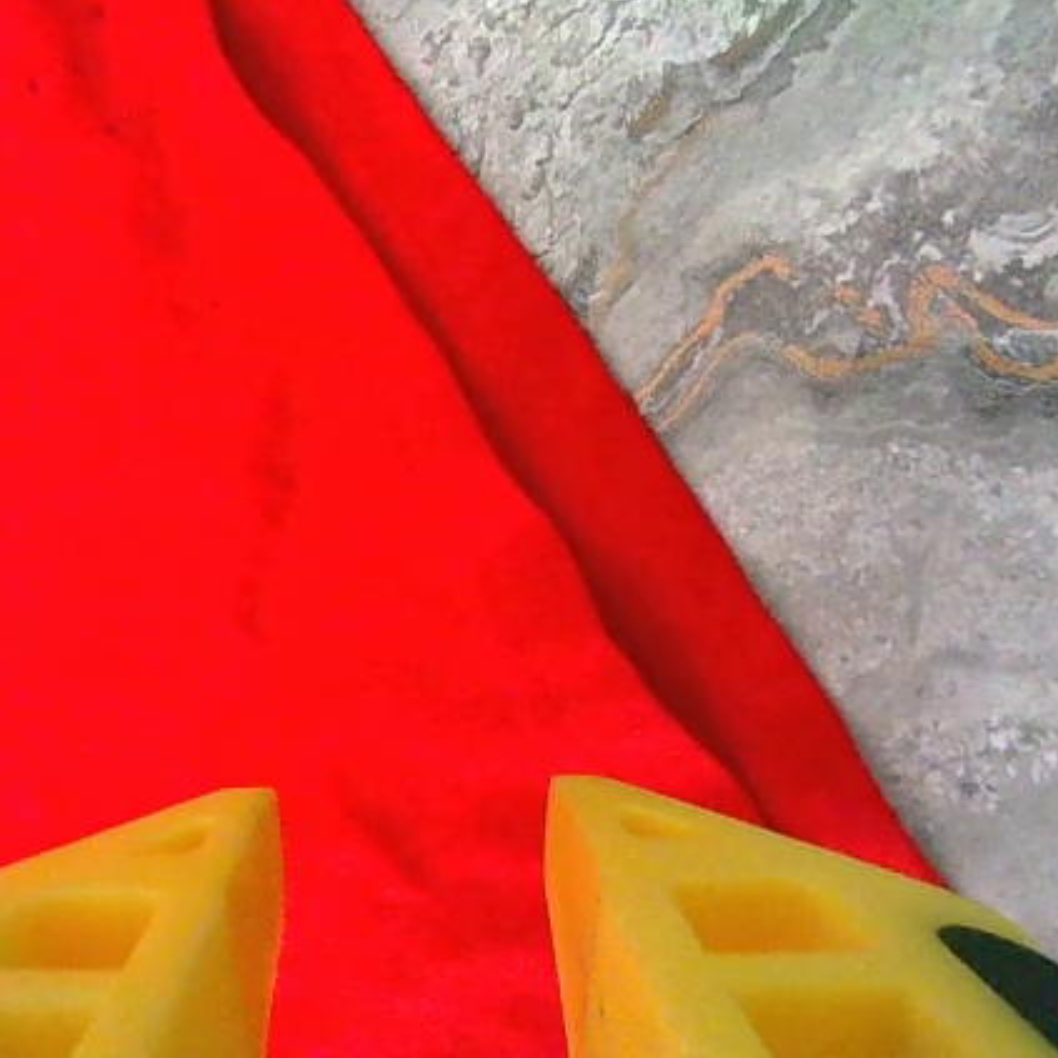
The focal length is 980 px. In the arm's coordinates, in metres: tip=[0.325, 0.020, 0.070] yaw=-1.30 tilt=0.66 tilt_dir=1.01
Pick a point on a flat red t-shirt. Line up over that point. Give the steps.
Flat red t-shirt: at (51, 408)
Where the gripper would land: (584, 711)
Error right in the image ≈ -0.101 m
Error up in the image ≈ 0.049 m
Image right, in the arm's axes = (cos(yaw), sin(yaw)) = (cos(-1.30), sin(-1.30)) = (0.267, -0.964)
Image up, in the arm's axes = (-sin(yaw), cos(yaw)) = (0.964, 0.267)
Move = error right × image right + error up × image up = -0.101 × (0.267, -0.964) + 0.049 × (0.964, 0.267) = (0.020, 0.110) m
Target = tip + move = (0.325, 0.020) + (0.020, 0.110) = (0.345, 0.130) m
Distance to move = √(0.020² + 0.110²) = 0.112 m
Lined up already (within 0.02 m)? 0.112 ≥ 0.02, so no
